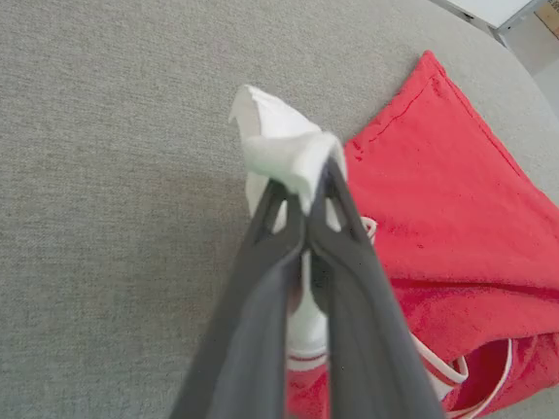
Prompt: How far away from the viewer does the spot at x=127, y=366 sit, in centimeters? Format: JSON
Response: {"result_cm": 18.7}

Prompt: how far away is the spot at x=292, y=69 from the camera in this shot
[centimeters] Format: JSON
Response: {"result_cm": 30.3}

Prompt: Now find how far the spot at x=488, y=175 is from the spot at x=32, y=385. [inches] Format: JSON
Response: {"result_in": 13.7}

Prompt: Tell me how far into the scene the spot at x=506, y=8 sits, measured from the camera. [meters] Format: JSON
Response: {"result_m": 1.580}

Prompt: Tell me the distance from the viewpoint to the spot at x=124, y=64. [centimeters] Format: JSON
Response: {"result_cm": 22.6}

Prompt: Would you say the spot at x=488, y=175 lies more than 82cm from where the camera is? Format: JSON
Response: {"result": false}

